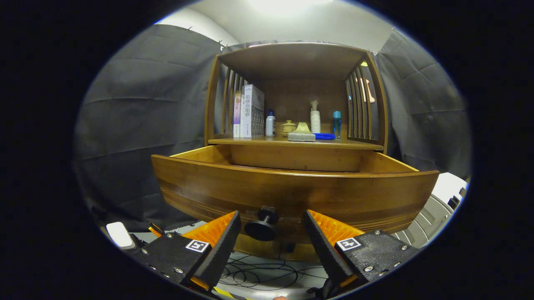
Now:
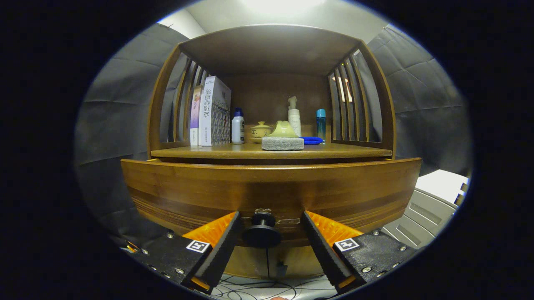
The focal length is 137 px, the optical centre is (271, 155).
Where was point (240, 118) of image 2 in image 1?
[272, 117]
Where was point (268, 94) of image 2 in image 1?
[294, 97]
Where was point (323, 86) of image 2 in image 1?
[340, 90]
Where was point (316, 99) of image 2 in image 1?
[334, 101]
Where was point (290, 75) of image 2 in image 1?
[312, 80]
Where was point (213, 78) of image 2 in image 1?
[251, 86]
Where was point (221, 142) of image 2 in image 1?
[258, 135]
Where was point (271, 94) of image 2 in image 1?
[297, 97]
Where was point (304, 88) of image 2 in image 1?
[324, 91]
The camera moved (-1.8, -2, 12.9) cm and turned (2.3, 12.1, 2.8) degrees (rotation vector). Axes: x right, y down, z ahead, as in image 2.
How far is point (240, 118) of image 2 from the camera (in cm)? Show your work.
Same point in image 1: (272, 117)
Lens distortion: too large to triangulate
Depth: about 41.0 cm
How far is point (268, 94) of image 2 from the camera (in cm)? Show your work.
Same point in image 1: (294, 97)
Lens distortion: too large to triangulate
Depth: about 51.8 cm
